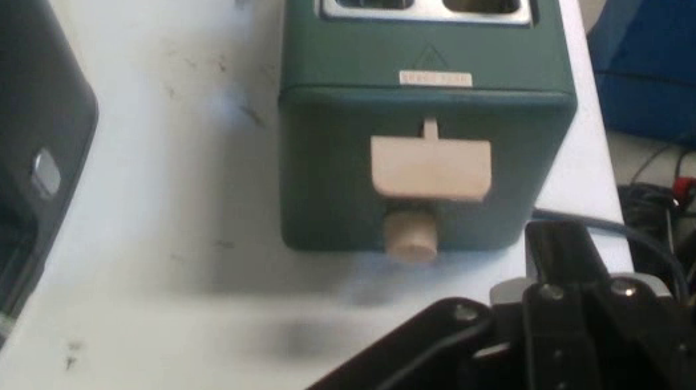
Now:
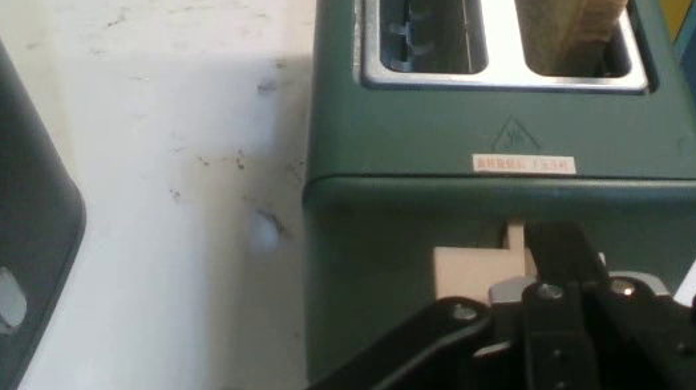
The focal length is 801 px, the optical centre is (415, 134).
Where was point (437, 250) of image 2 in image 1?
[373, 138]
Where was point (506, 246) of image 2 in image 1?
[423, 135]
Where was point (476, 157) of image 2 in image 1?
[401, 73]
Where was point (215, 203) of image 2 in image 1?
[203, 99]
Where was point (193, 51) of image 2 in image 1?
out of view
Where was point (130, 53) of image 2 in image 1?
out of view
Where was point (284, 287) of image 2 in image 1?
[261, 166]
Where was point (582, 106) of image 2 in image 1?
[481, 36]
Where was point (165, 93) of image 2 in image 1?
[156, 4]
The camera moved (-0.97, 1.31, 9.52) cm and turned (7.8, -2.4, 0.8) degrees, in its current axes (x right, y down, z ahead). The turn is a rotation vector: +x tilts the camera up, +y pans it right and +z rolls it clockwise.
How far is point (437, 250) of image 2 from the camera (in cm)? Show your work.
Match in image 1: (373, 138)
Lens distortion: small
Without the rotation = (373, 138) rotated by (-7.8, 2.4, -0.8) degrees = (407, 248)
Parallax in x = 407 - 437 = -30 px
Pixels from centre = 407 - 415 = -8 px
Depth = (focal length * move right - pixels from centre * move ahead) / parallax = (801 * (-0.97) - (-8) * 9.52) / (-30) = (-776.97 - (-76.16)) / (-30) = -700.81 / (-30) = 23.4 cm
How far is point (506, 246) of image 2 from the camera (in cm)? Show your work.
Match in image 1: (423, 135)
Lens distortion: small
Without the rotation = (423, 135) rotated by (-7.8, 2.4, -0.8) degrees = (458, 244)
Parallax in x = 458 - 506 = -48 px
Pixels from centre = 458 - 415 = 43 px
Depth = (focal length * move right - pixels from centre * move ahead) / parallax = (801 * (-0.97) - 43 * 9.52) / (-48) = (-776.97 - 409.36) / (-48) = -1186.33 / (-48) = 24.7 cm
